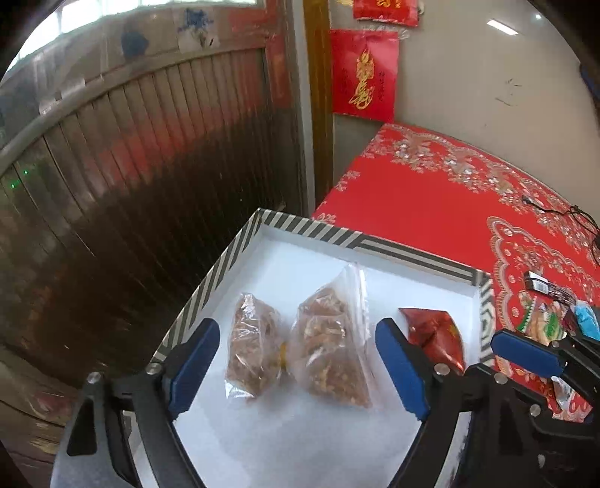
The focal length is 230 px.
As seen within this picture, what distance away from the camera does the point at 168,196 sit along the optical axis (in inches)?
11.25

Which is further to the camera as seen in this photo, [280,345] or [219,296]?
[219,296]

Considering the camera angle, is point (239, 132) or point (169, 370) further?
point (239, 132)

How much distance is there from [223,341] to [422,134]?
0.561 meters

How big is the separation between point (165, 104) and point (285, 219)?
0.766 ft

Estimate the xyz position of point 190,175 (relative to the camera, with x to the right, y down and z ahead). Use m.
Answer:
(-0.162, -0.127, 0.309)

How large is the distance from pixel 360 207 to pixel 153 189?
0.890 feet

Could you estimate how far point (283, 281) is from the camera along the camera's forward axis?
20.0cm

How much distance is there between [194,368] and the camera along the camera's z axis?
78mm

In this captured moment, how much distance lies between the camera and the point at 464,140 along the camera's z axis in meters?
0.422

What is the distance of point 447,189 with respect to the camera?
283 millimetres

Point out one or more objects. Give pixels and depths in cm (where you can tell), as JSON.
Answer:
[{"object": "black cable", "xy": [577, 217]}, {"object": "striped-rim white box", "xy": [300, 227], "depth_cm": 20.5}, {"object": "dark red snack packet", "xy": [435, 337], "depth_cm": 12.7}, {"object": "dark wooden slatted wall", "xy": [131, 187], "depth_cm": 22.6}]

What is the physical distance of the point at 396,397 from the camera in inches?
5.16

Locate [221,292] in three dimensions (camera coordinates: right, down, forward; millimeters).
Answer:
(-63, 29, 184)

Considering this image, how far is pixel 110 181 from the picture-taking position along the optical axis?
0.194 m

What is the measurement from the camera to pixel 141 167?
228 mm

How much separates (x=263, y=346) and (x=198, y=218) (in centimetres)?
28.5

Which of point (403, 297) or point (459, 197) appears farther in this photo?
point (459, 197)
